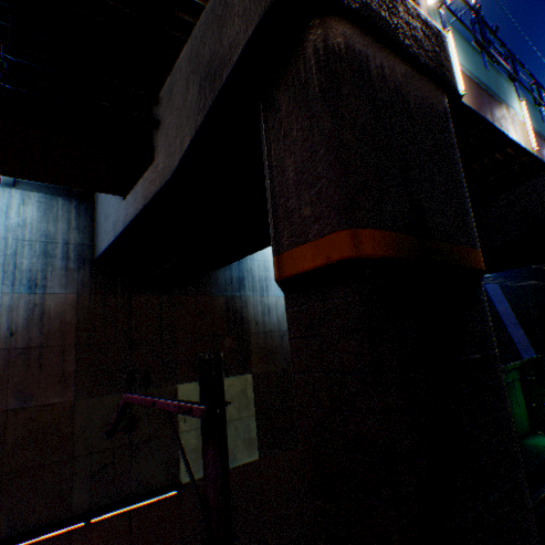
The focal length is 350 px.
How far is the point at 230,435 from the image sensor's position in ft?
41.2

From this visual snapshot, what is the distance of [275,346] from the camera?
1456 cm

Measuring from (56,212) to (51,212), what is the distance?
143mm

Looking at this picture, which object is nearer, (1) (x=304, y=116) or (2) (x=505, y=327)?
(1) (x=304, y=116)

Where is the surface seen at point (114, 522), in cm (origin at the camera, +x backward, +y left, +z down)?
(-993, 440, 695)

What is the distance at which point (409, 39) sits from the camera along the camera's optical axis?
5.36 meters

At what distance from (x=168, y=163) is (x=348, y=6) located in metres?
3.75

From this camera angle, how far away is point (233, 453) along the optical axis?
491 inches

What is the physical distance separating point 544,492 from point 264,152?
2736cm

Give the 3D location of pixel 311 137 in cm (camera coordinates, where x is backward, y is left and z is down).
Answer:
(-422, -46, -161)

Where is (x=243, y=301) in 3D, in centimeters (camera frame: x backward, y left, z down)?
(-1408, 115, 115)

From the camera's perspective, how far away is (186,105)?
19.4ft

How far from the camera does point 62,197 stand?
10866mm

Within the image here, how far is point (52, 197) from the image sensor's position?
35.1 feet

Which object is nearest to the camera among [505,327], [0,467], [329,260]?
[329,260]

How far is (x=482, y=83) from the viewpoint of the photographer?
9.92 metres

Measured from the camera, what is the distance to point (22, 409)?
9226 mm

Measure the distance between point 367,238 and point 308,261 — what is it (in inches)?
28.5

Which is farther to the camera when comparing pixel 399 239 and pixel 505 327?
pixel 505 327

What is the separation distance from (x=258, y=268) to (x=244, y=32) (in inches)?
424

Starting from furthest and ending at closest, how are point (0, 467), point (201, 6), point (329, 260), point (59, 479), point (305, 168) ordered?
point (59, 479) → point (0, 467) → point (201, 6) → point (305, 168) → point (329, 260)

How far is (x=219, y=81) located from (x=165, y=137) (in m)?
2.07
